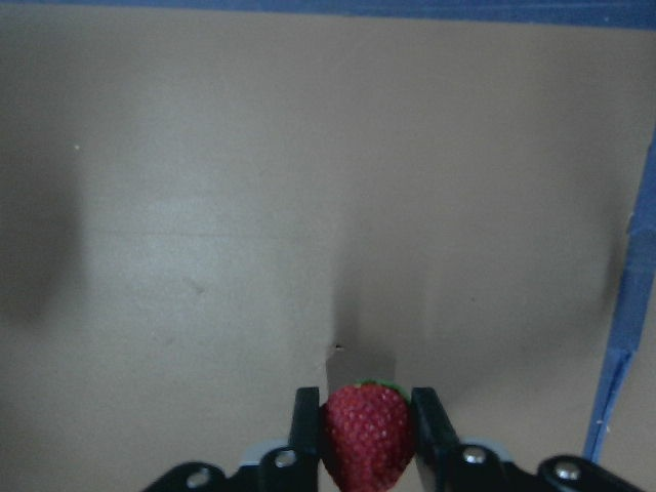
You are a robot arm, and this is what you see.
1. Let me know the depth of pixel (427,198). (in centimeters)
14.9 cm
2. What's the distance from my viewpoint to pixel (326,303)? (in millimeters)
159 mm
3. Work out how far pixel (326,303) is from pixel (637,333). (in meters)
0.101 m
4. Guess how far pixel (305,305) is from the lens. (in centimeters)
15.9 cm
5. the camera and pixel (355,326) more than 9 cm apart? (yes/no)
yes
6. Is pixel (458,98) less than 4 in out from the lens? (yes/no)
no
